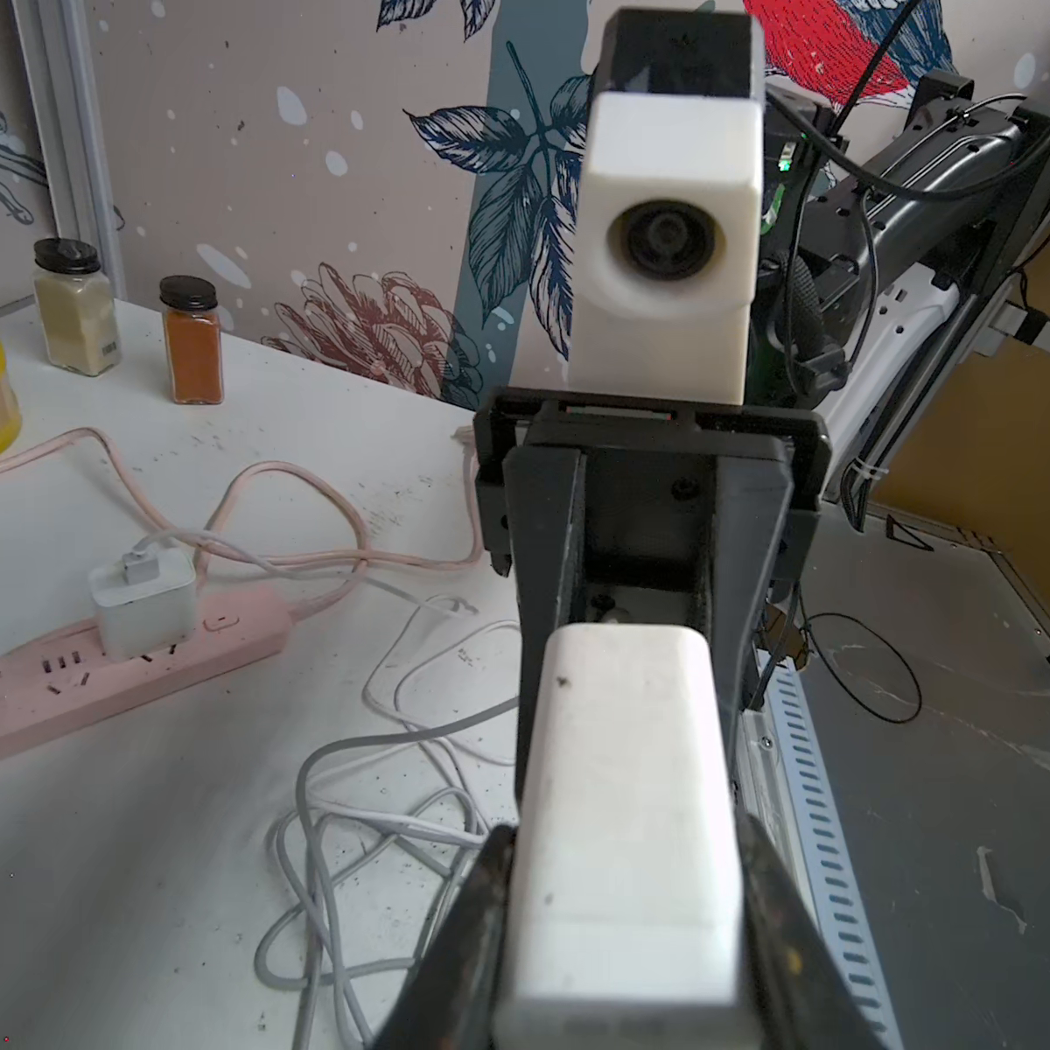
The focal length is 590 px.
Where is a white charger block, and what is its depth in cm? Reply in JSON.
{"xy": [623, 946], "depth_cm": 6.7}
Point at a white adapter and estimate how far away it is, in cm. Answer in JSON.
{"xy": [144, 584], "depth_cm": 32.4}
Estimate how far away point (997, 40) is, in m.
0.590
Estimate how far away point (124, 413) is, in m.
0.544
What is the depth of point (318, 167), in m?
0.667
